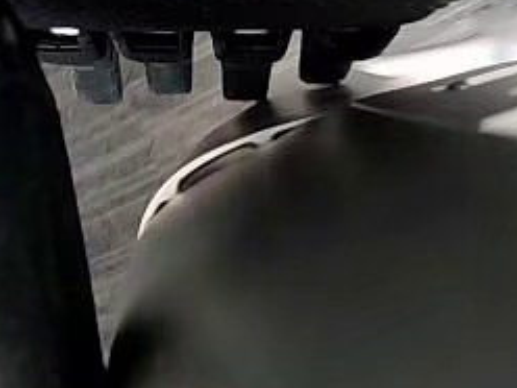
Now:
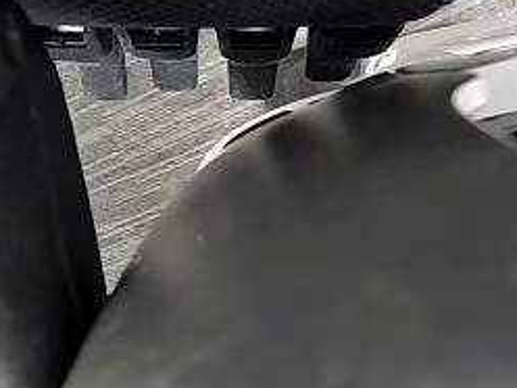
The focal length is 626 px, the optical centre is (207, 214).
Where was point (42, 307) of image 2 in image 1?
on the gripper
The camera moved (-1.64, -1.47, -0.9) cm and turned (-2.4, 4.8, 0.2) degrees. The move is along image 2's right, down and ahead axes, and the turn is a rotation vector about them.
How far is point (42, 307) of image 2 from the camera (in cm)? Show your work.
Same point in image 1: it moves with the camera, so can't triangulate
Estimated depth ≈ 6.6 cm
